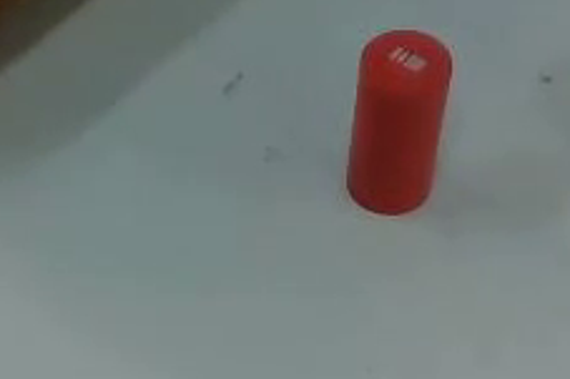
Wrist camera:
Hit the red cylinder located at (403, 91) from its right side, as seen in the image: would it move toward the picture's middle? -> yes
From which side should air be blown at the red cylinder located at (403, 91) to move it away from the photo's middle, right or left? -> left
